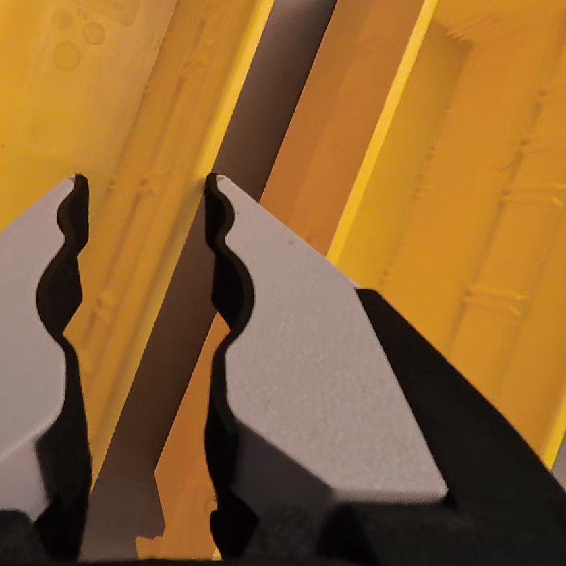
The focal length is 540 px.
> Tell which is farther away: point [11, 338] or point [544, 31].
Point [544, 31]
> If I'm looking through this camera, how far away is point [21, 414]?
6.8 centimetres
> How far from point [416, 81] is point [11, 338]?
26.9 centimetres
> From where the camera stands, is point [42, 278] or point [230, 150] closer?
Point [42, 278]
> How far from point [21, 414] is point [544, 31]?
28.7 centimetres
